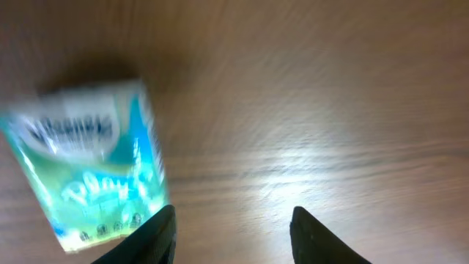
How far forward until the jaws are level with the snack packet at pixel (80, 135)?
Estimated 0.8 cm.

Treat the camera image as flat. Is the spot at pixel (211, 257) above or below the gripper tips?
In the camera image, the spot at pixel (211, 257) is below the gripper tips.

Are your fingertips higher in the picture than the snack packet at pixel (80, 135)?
No.

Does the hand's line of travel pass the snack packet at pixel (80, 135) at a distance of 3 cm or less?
no

